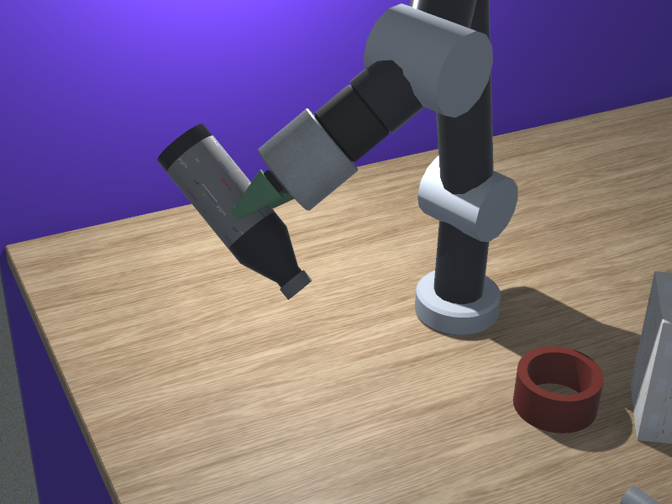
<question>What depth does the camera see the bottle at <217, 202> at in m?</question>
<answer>1.10</answer>
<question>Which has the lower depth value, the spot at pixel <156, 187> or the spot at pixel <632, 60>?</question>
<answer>spot at pixel <156, 187></answer>
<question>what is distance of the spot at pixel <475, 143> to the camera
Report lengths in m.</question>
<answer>1.33</answer>
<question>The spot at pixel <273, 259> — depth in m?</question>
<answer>1.10</answer>
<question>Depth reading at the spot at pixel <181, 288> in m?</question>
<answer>1.55</answer>
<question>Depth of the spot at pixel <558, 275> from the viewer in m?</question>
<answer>1.59</answer>
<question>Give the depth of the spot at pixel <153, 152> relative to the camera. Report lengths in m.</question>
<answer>1.65</answer>
